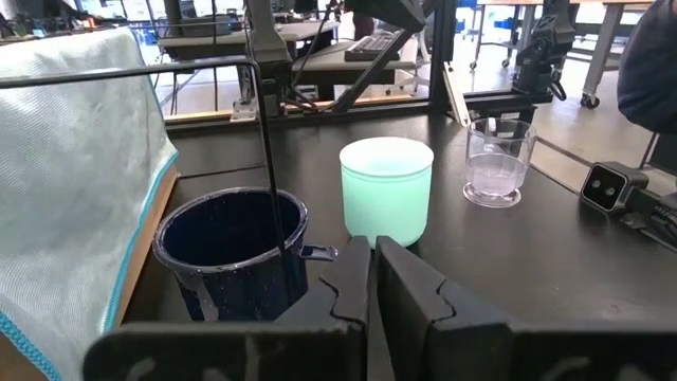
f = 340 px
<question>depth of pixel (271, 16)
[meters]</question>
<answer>0.614 meters.</answer>
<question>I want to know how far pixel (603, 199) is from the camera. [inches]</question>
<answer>14.9 inches.</answer>
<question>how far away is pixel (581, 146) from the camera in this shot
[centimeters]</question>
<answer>275.7 centimeters.</answer>
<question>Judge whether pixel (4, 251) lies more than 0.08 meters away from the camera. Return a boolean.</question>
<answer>True</answer>
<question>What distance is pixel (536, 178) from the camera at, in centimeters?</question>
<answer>46.1 centimeters.</answer>
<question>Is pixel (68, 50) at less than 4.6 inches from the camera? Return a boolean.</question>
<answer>False</answer>
